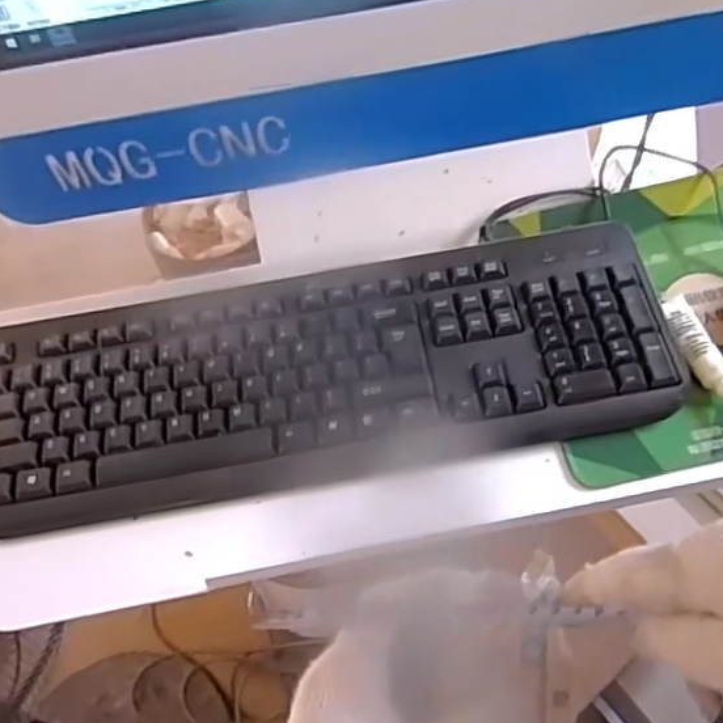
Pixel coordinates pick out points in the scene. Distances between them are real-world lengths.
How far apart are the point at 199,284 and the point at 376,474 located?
0.196m

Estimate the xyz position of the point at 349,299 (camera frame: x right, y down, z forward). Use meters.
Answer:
(-0.008, -0.041, 0.510)

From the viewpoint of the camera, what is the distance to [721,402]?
45.6 centimetres

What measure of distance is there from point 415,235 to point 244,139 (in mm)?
133

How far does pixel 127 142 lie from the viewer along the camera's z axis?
51.9cm

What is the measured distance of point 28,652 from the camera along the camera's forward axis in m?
0.812

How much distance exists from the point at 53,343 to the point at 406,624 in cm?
32.3

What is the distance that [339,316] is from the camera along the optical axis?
1.649ft

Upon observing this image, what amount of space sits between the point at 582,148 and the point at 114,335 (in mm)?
355

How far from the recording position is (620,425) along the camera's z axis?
0.451 meters

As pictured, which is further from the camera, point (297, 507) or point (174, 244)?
point (174, 244)

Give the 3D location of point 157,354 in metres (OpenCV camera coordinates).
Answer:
(-0.132, -0.004, 0.504)

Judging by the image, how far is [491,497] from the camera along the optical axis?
1.458 ft

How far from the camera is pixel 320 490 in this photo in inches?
17.73

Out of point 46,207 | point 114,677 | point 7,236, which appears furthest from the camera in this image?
point 7,236

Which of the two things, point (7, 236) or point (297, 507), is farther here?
point (7, 236)

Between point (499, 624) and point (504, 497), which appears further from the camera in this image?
point (504, 497)

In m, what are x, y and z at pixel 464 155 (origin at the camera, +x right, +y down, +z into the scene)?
(0.075, -0.149, 0.558)

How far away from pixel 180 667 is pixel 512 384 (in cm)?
130.2

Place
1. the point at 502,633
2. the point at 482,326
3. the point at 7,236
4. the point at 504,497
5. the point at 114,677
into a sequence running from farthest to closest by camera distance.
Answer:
the point at 7,236 > the point at 114,677 > the point at 482,326 > the point at 504,497 > the point at 502,633

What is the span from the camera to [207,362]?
1.622 feet

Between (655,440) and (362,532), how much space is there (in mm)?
186

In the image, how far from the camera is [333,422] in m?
0.460
